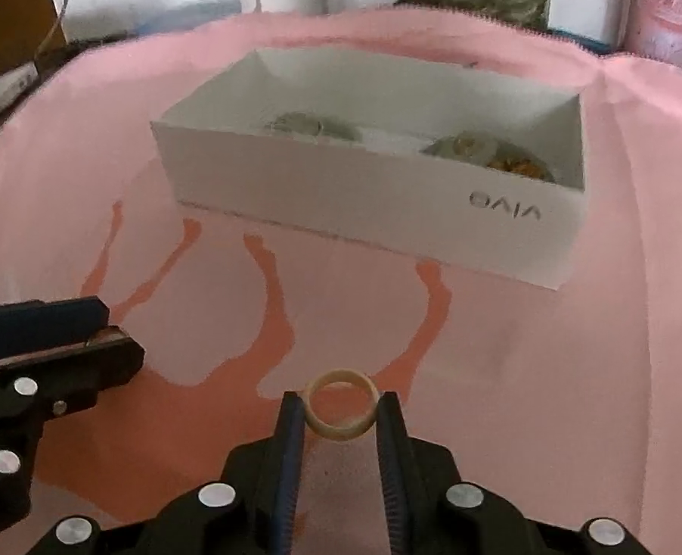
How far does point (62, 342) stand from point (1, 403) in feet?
0.18

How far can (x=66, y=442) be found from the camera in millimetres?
135

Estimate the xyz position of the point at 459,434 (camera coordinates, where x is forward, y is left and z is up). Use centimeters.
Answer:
(13.3, -3.6, -4.8)

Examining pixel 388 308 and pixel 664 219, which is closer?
pixel 388 308

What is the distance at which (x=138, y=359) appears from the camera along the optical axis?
147 mm

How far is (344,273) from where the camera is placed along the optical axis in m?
0.18

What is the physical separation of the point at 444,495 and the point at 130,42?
431 mm

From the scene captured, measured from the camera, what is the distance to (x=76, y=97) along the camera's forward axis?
338 mm

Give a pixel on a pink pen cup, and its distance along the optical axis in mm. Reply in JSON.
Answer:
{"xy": [664, 2], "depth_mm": 236}

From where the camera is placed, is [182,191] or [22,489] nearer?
[22,489]

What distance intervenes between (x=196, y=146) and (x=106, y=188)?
0.09 meters

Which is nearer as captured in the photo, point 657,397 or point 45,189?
point 657,397

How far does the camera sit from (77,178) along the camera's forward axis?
253mm

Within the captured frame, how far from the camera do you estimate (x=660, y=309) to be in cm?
15.6

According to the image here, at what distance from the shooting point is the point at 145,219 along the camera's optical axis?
0.22 meters

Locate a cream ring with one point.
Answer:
(342, 415)

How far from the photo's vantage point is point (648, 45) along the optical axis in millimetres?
267

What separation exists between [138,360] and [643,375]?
0.584 ft

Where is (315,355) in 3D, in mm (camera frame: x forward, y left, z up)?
(157, 9, -27)
